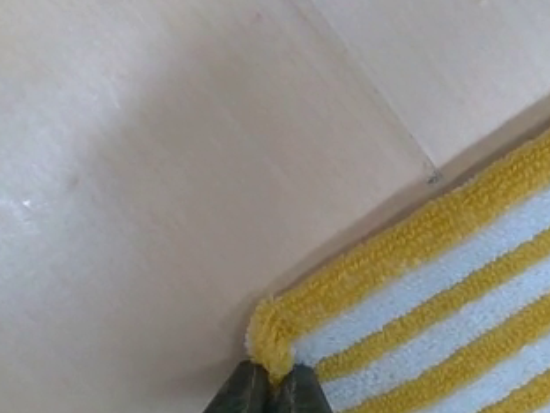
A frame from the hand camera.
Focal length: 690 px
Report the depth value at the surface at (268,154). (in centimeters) roughly 13.5 cm
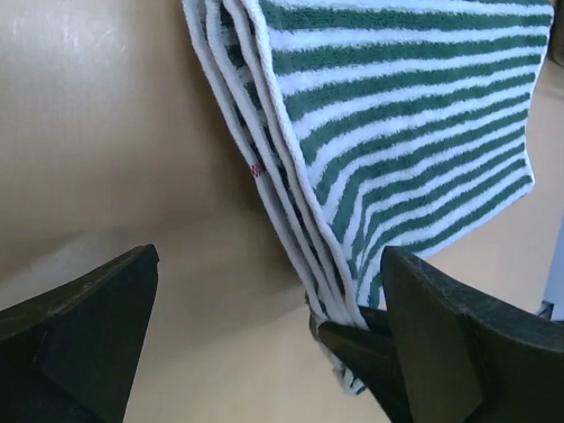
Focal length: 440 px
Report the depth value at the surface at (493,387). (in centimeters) roughly 7.4 cm
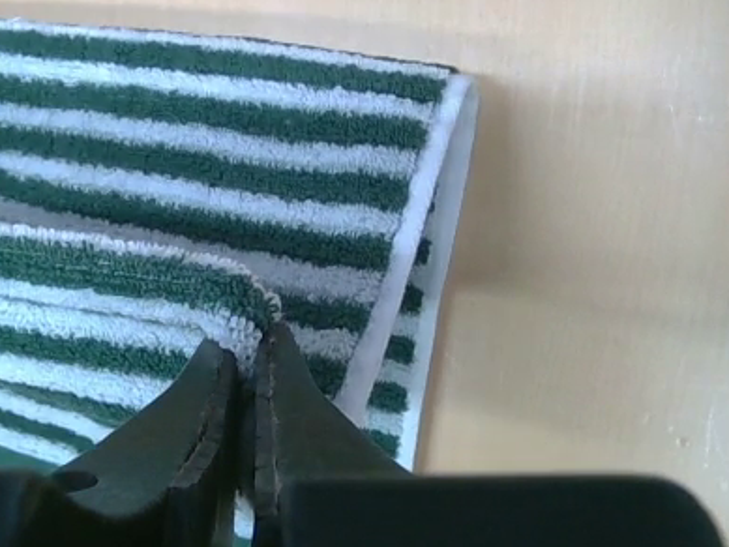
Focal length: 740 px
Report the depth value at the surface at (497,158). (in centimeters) roughly 22.0 cm
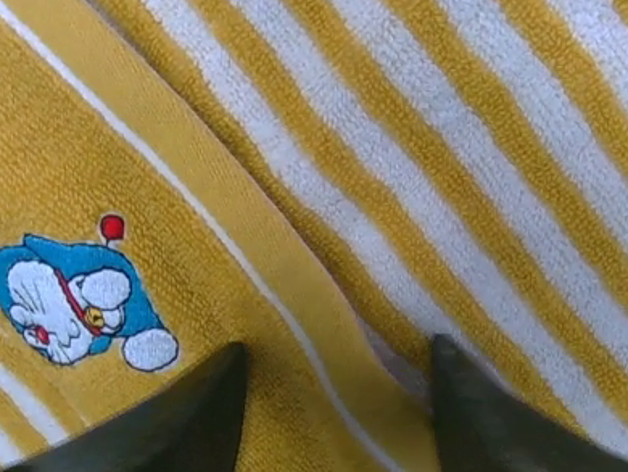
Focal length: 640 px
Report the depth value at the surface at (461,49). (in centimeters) roughly 12.9 cm
